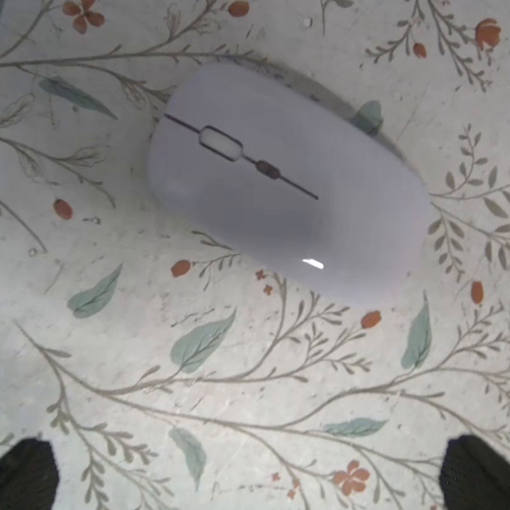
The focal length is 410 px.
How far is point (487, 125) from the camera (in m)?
0.174
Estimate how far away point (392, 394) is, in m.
0.179
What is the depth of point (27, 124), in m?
0.154
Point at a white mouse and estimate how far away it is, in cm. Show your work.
Location: (270, 171)
Endpoints: (164, 114), (419, 256)
Size in pixels = √((419 - 164)² + (256 - 114)²) = 292 px
Physical size ≈ 10.9 cm
Distance from the camera = focal length × physical size / size in pixels = 410 × 10.9 / 292 = 15.3 cm
